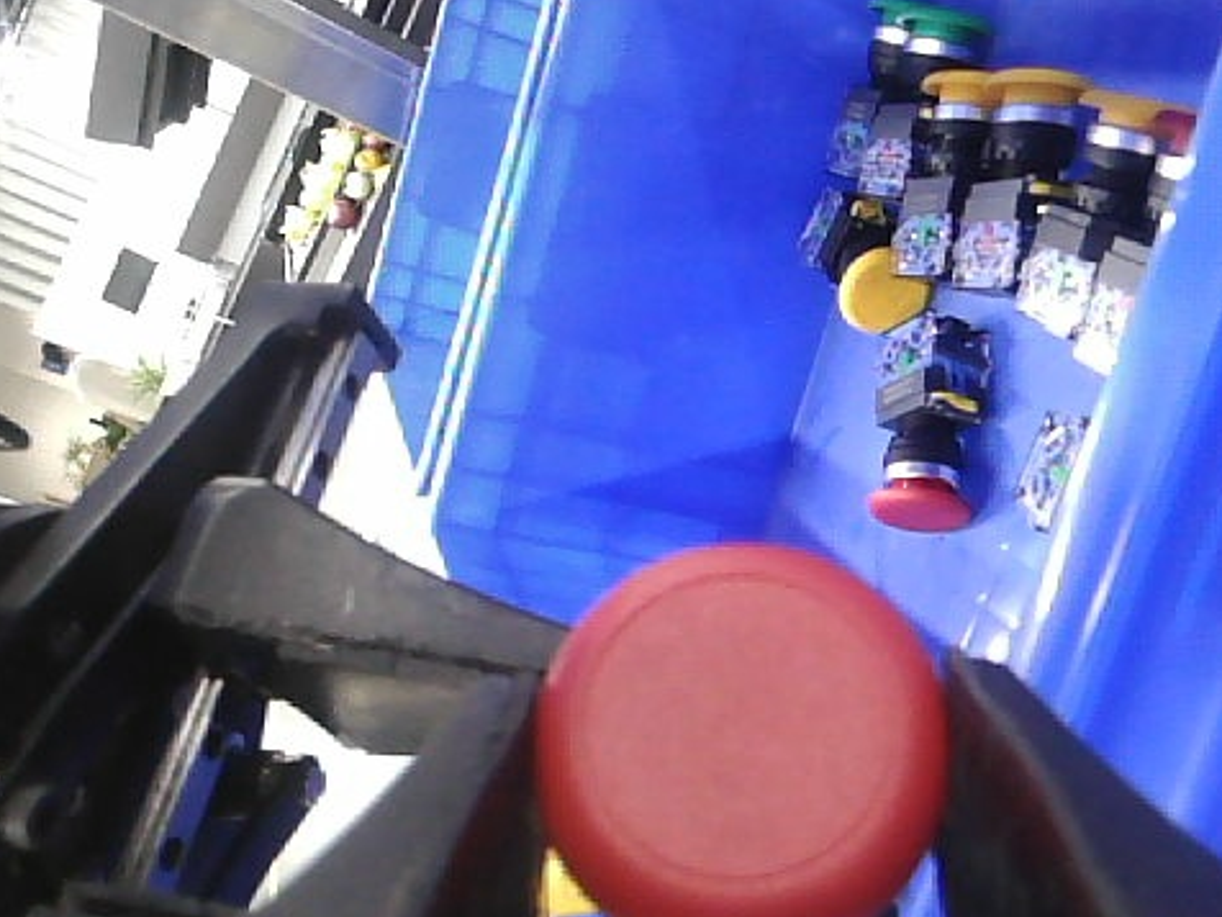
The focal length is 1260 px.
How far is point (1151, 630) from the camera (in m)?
0.168
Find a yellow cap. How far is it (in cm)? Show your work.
Position in the image: (881, 299)
Opposite edges: (855, 328), (897, 276)
Span in the image = sqrt((897 - 855)**2 + (328 - 276)**2) = 67 px
True span ~ 2.7 cm
Distance = focal length * true span / span in the image = 1260 * 2.7 / 67 = 50.8 cm
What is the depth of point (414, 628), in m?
0.167
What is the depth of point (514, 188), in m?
0.547
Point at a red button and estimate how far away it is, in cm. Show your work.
Position in the image: (743, 717)
Opposite edges: (540, 756), (946, 756)
Span in the image = 946 - 540 = 406 px
True span ~ 3.3 cm
Distance = focal length * true span / span in the image = 1260 * 3.3 / 406 = 10.2 cm
